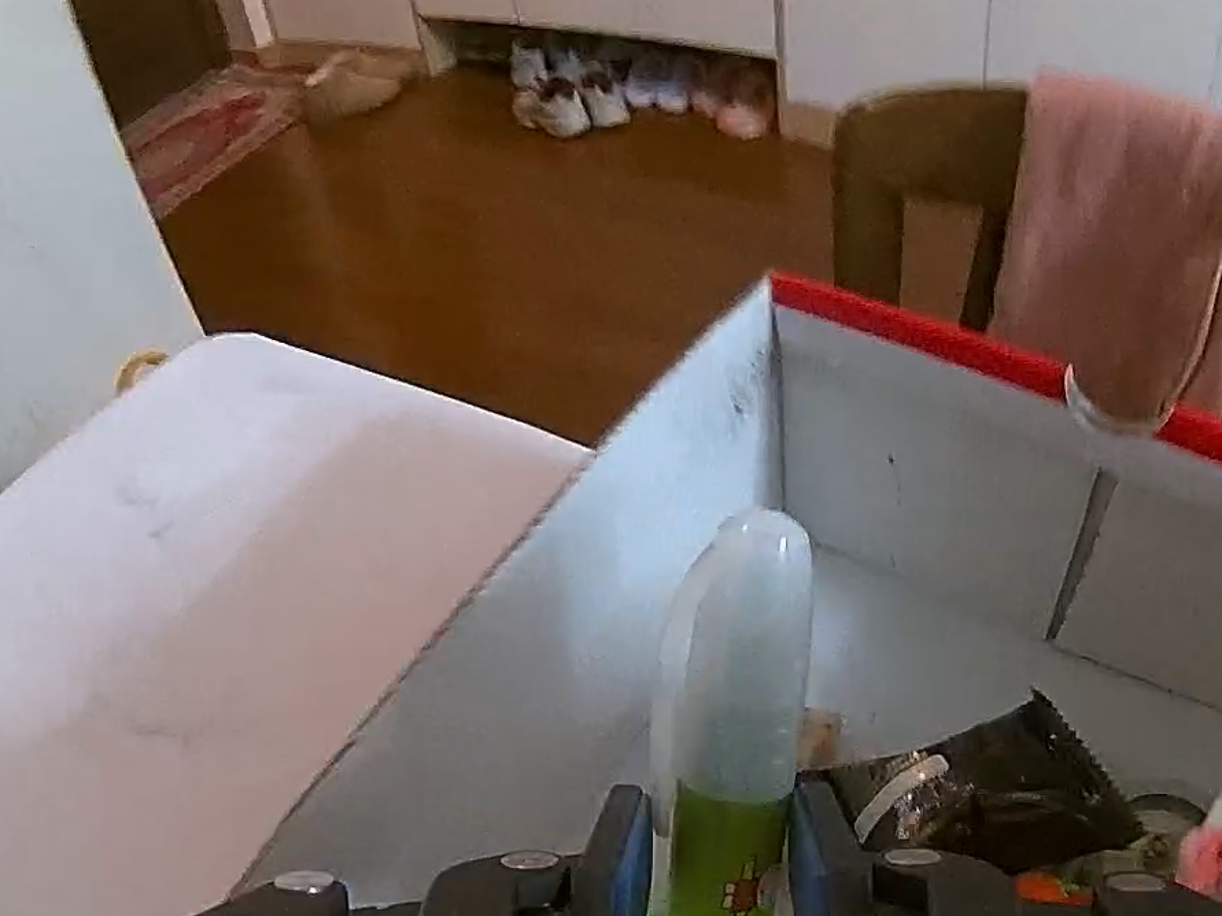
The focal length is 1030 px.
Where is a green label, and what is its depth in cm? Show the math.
Location: (724, 842)
Edge pixels: (670, 878), (767, 890)
Apparent size = sqrt((767 - 670)^2 + (890 - 878)^2) = 98 px
Physical size: about 1.3 cm
Depth = focal length * physical size / apparent size = 1030 * 1.3 / 98 = 13.7 cm
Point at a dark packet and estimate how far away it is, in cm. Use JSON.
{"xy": [1014, 793], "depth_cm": 22.9}
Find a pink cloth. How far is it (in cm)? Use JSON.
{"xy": [1174, 261], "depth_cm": 45.8}
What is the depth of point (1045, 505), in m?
0.26
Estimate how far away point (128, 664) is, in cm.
32.2
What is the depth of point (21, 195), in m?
0.86
